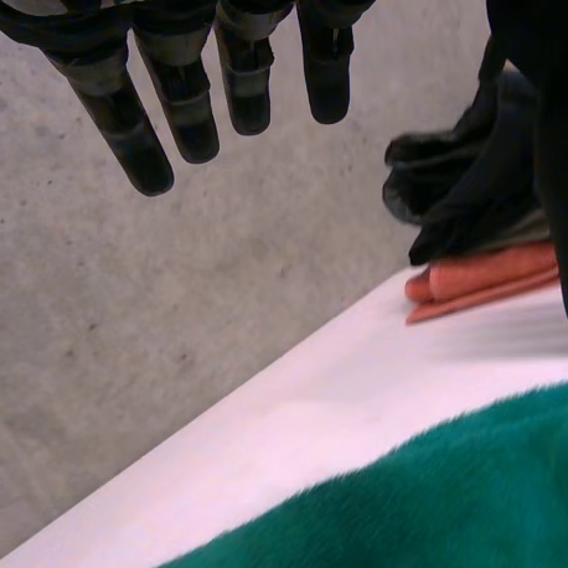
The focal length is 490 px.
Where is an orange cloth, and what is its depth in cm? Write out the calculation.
Pixel: (455, 284)
Endpoints: (472, 256), (485, 303)
Span in the image = √((485 − 472)² + (303 − 256)²) = 49 px
Physical span ≈ 4.8 cm
Distance = focal length × physical span ÷ span in the image = 490 × 4.8 ÷ 49 = 48.0 cm
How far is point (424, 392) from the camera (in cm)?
37.6
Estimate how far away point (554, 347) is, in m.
0.344
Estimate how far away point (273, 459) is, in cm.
39.4
